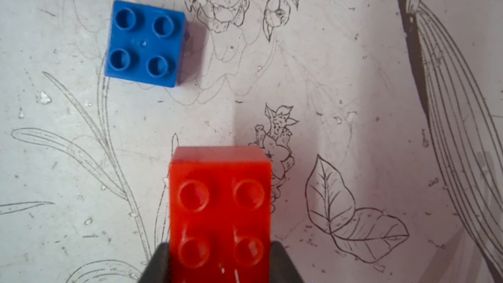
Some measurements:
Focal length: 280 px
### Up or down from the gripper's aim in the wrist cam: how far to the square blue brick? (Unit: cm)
up by 6

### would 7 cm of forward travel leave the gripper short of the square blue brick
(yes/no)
No

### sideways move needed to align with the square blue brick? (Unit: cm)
left by 3

